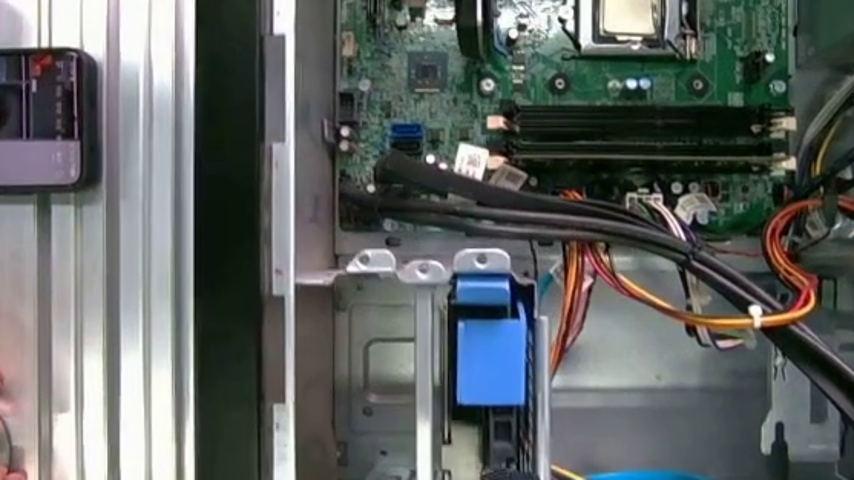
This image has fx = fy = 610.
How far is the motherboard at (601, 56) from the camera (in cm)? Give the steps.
Physical span ≈ 24.2 cm
Edge pixels: (339, 56), (788, 56)
Span in pixels = 788 - 339 = 449 px
Distance = focal length × physical span / span in pixels = 610 × 24.2 / 449 = 32.9 cm
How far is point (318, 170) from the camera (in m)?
0.297
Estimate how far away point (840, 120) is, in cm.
31.6
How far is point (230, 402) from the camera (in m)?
0.170
